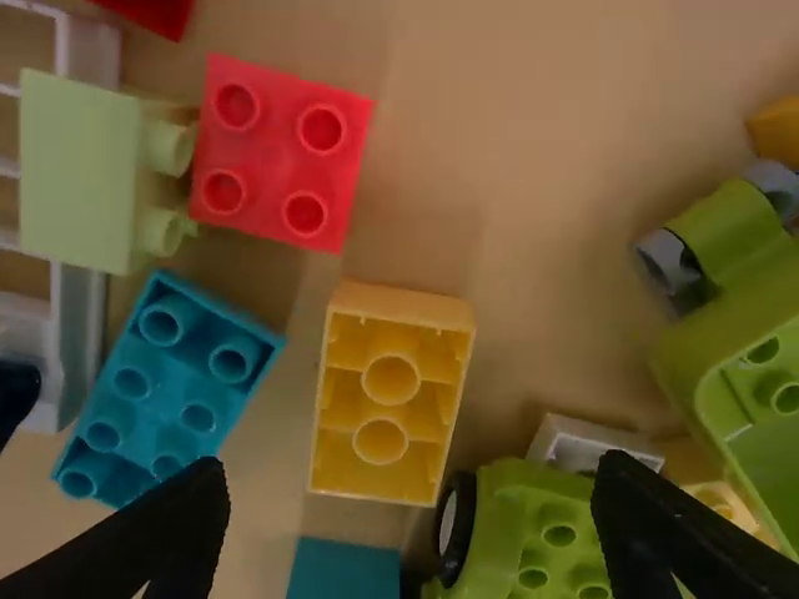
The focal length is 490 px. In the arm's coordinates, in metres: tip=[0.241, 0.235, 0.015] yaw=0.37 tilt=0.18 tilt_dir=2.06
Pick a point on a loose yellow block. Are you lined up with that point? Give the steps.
Loose yellow block: pixel (390, 393)
Spot straight below the gripper: (414, 423)
Gap right in the picture ≈ -0.005 m
Gap up in the picture ≈ 0.008 m
Picture right, in the arm's axes = (cos(yaw), sin(yaw)) = (cos(0.37), sin(0.37)) = (0.932, 0.362)
Picture up, in the arm's axes = (-sin(yaw), cos(yaw)) = (-0.362, 0.932)
Move = gap right × picture right + gap up × picture up = -0.005 × (0.932, 0.362) + 0.008 × (-0.362, 0.932) = (-0.008, 0.006) m
Target = tip + move = (0.241, 0.235) + (-0.008, 0.006) = (0.233, 0.241) m
Length of the move = √((-0.008)² + 0.006²) = 0.010 m
Lined up (within 0.02 m)? 0.010 < 0.02, so yes
